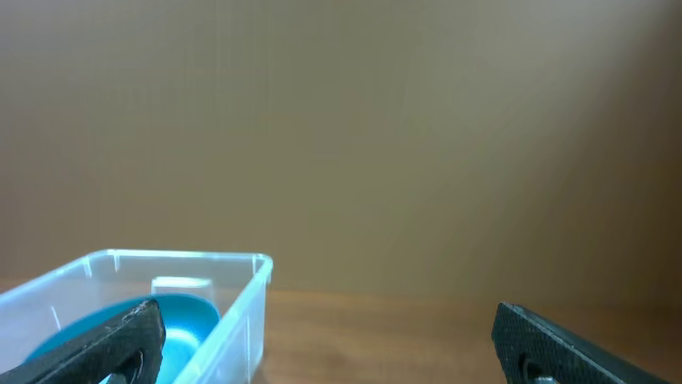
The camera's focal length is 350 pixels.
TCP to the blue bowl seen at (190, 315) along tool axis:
0.28 m
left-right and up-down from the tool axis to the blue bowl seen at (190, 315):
left 0.20 m; down 0.27 m
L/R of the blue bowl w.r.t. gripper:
left
